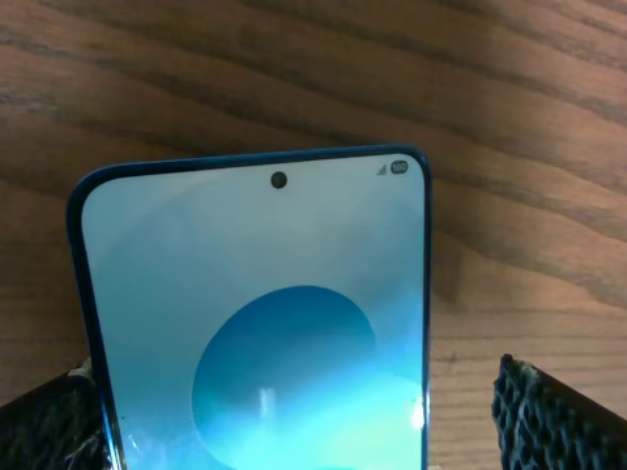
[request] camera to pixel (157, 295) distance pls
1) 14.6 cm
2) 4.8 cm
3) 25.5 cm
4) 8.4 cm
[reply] 4)
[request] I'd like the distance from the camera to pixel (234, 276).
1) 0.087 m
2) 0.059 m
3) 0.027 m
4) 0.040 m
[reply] 1)
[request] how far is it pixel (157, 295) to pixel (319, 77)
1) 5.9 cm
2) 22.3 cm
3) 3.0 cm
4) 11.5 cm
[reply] 1)
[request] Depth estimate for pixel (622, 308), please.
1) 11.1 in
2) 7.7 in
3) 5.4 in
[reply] 3)
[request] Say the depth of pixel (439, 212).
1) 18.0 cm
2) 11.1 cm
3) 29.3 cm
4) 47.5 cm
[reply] 2)
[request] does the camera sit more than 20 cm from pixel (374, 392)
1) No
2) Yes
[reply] 1)
